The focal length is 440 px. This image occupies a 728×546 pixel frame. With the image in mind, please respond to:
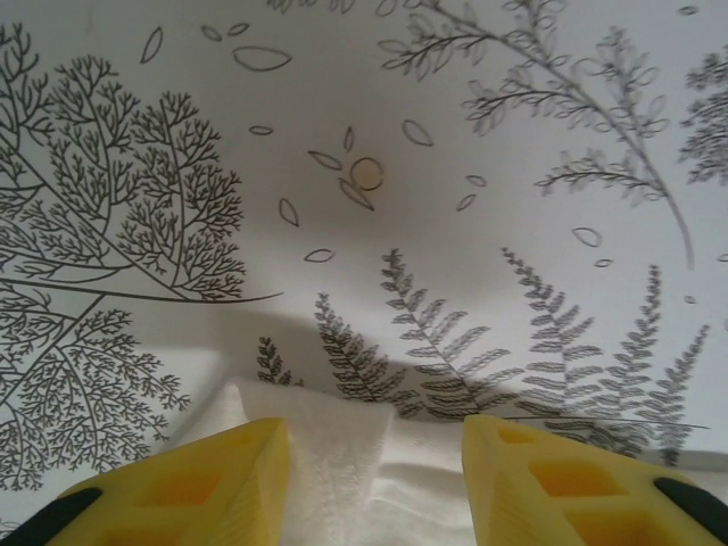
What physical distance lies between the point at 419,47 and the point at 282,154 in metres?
0.037

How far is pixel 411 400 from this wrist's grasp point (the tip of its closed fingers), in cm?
2.8

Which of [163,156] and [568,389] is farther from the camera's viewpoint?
[568,389]

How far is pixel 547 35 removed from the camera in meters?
0.096

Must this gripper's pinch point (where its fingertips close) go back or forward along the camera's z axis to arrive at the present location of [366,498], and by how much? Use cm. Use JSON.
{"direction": "forward", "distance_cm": 1.9}

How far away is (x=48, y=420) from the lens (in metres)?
0.107

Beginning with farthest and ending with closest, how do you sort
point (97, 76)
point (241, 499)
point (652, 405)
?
1. point (652, 405)
2. point (97, 76)
3. point (241, 499)

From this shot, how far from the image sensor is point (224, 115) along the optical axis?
0.302 feet

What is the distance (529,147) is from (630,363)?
7.1cm

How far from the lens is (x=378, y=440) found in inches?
4.34

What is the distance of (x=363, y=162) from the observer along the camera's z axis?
99mm

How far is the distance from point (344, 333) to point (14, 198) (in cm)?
7.7

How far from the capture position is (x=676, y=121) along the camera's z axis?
0.106 metres

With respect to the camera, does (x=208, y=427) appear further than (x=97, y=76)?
Yes

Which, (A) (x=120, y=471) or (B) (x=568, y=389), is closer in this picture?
(A) (x=120, y=471)

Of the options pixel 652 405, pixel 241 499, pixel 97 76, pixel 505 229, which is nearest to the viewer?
pixel 241 499

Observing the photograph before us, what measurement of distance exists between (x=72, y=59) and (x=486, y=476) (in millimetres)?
110

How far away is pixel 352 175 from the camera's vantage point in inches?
3.92

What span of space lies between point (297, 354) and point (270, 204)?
3.8 cm

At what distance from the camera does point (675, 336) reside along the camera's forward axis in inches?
4.95

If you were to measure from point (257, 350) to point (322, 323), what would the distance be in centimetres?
1.7

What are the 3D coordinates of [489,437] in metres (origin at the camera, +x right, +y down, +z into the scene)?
(0.022, 0.029, 0.078)

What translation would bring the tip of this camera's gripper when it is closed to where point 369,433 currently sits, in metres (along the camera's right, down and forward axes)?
(-0.001, 0.005, 0.016)

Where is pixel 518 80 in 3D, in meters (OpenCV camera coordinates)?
(0.033, -0.043, 0.098)

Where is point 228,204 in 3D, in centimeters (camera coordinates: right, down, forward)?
(-3.1, -1.5, 9.8)

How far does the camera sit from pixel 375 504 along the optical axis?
0.120 meters

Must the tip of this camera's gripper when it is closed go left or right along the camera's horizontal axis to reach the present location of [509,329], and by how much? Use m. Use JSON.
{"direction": "right", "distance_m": 0.036}
